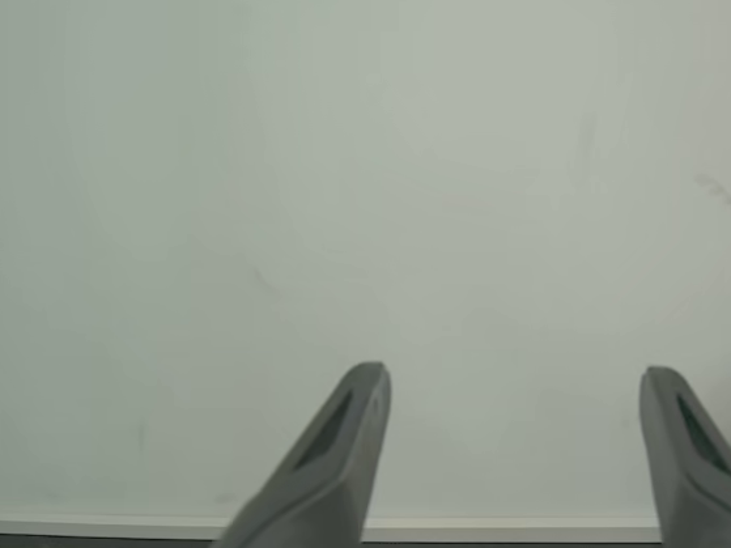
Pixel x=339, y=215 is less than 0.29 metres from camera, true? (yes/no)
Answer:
No
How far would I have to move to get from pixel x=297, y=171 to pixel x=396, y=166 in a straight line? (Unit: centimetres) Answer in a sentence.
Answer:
As the crow flies, pixel x=297, y=171 to pixel x=396, y=166 is 9.3 centimetres.
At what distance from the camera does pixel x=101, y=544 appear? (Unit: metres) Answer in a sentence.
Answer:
Relative to the camera, pixel x=101, y=544 sits at a depth of 0.896 metres.
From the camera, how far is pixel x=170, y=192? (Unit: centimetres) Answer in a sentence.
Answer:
Seen from the camera, pixel x=170, y=192 lies at a depth of 66.9 centimetres.
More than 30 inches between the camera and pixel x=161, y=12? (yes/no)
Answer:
No
